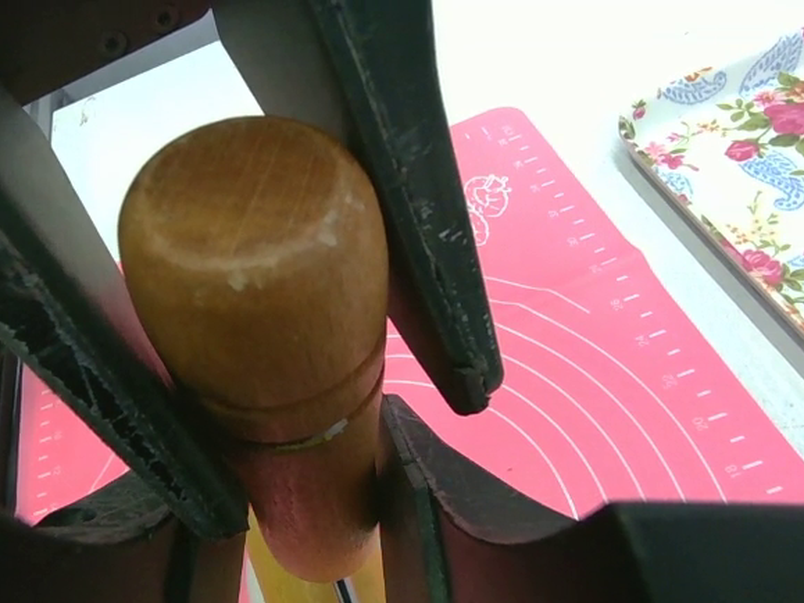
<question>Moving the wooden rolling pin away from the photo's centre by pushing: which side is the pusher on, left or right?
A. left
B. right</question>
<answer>B</answer>
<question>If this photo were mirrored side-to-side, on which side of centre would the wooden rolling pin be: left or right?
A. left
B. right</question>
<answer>B</answer>
